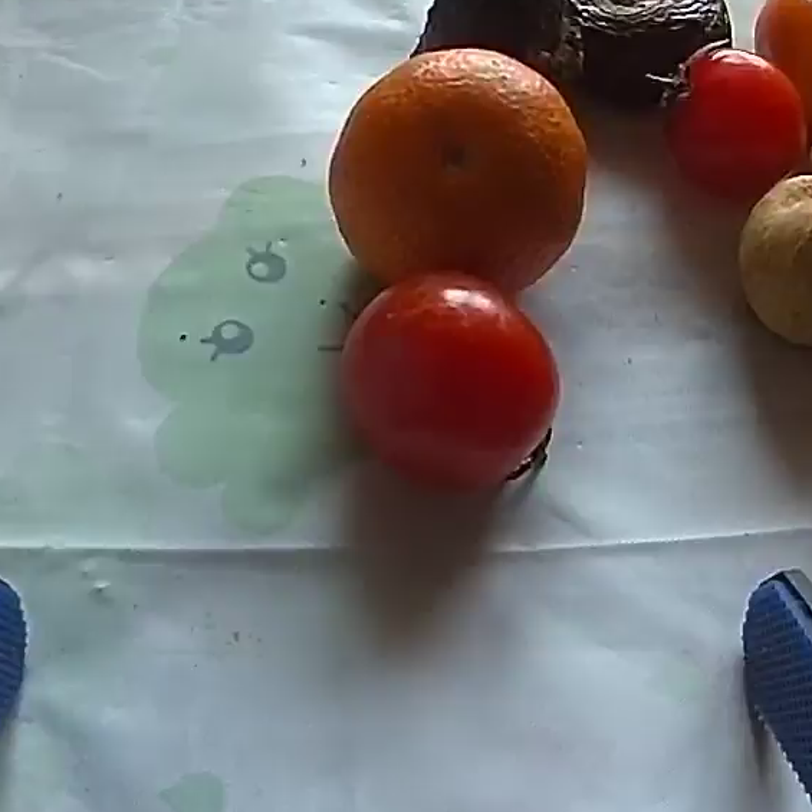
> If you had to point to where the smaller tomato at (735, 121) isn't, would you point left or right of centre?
Left
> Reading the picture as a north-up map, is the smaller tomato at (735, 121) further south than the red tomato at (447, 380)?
No
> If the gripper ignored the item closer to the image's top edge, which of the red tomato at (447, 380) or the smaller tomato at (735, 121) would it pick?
The red tomato
